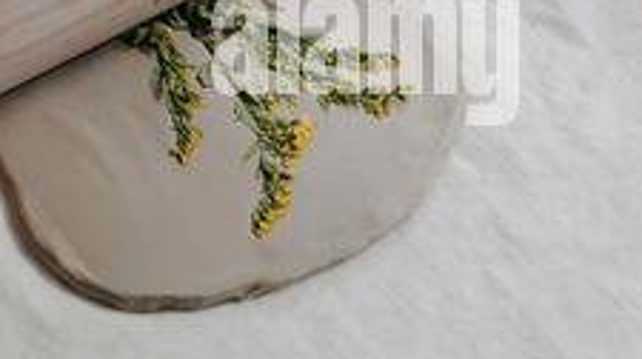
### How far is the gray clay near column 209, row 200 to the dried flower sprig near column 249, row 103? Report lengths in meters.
Just about 0.057 m.

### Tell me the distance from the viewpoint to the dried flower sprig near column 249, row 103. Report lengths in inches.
That's 33.7 in.

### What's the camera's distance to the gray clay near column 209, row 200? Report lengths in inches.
The camera is 32.5 in from the gray clay near column 209, row 200.

